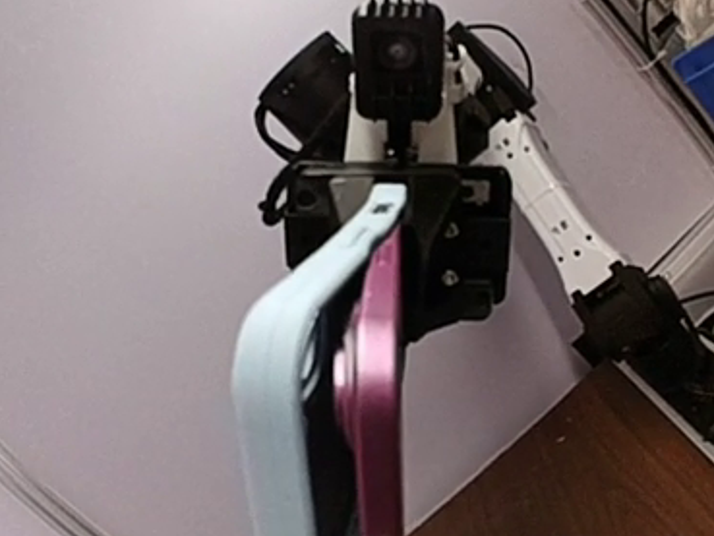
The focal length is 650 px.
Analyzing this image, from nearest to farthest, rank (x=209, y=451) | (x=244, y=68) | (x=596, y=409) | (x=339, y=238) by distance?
1. (x=339, y=238)
2. (x=596, y=409)
3. (x=244, y=68)
4. (x=209, y=451)

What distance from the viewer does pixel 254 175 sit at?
0.772 m

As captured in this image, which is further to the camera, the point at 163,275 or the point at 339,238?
the point at 163,275

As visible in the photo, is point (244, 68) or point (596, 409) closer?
point (596, 409)

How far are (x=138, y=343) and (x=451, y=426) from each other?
425mm

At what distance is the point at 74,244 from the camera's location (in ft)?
2.611

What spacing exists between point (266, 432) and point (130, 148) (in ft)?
2.413

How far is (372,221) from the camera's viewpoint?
167 millimetres

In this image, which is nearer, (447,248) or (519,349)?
(447,248)

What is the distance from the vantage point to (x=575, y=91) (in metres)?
0.741

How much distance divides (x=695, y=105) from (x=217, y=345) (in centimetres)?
68.0

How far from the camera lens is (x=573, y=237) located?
22.62 inches

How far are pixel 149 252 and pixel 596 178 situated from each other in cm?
56.8

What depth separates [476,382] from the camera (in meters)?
0.823

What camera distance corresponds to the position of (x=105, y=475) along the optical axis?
0.878m

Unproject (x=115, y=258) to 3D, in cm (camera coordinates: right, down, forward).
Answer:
(-31.1, -1.0, 80.0)

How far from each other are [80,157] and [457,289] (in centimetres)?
64.2

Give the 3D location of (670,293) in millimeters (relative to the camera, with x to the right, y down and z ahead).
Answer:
(286, 25, 548)

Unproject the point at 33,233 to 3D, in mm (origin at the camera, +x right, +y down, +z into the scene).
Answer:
(-429, -40, 794)

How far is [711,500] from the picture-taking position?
18.29 inches

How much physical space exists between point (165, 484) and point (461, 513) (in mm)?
419

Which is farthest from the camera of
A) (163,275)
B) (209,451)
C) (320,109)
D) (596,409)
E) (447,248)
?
(209,451)

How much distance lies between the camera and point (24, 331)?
0.827 metres
